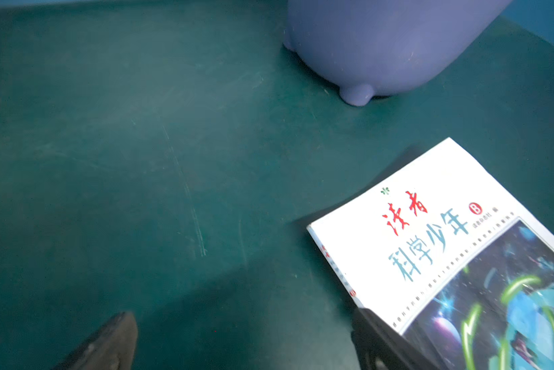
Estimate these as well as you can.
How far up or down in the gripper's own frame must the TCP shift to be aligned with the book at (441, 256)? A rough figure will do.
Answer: Move 3 centimetres down.
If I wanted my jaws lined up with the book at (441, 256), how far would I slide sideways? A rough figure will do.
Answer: Should be 14 centimetres right.
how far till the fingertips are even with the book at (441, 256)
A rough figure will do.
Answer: Around 6 centimetres to go.
